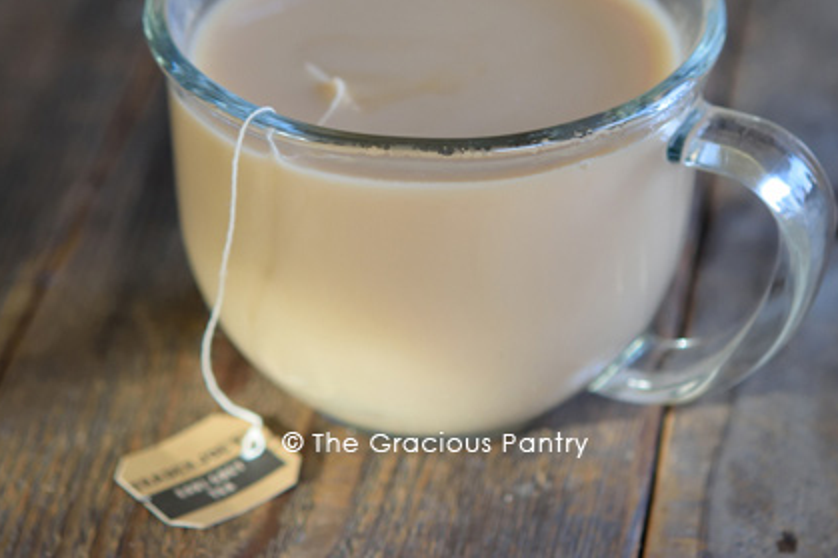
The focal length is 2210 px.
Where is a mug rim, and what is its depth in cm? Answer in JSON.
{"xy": [435, 145], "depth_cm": 36.5}
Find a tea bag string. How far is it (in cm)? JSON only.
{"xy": [213, 387], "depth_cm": 40.5}
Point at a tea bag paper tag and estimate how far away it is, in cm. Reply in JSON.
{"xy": [207, 475], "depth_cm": 41.2}
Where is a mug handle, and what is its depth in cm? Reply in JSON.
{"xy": [791, 277], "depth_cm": 39.9}
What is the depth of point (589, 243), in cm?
38.8
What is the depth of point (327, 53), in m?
0.42
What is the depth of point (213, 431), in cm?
42.3
